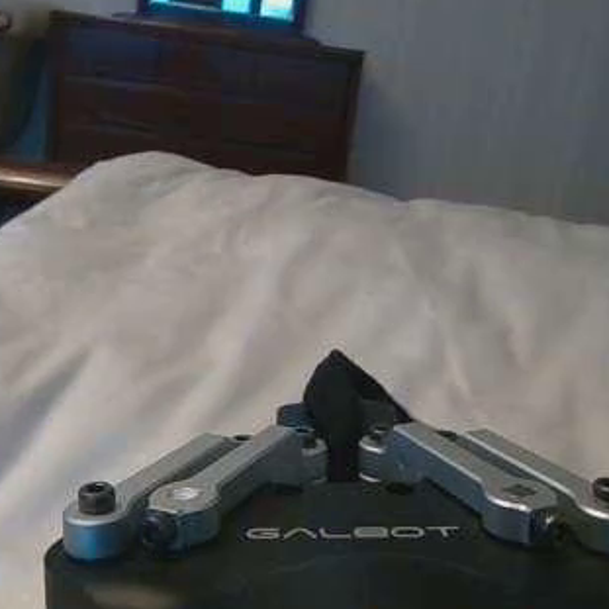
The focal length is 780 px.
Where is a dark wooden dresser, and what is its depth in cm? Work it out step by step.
Pixel: (255, 102)
Opposite edges: (54, 86), (352, 113)
Size in the image = sqrt((352 - 54)^2 + (113 - 86)^2) = 299 px
True size: about 110.7 cm
Distance = focal length * true size / size in the image = 780 * 110.7 / 299 = 288.8 cm
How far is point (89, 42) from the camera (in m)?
2.81
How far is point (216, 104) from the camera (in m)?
2.87
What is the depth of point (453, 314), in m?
0.77
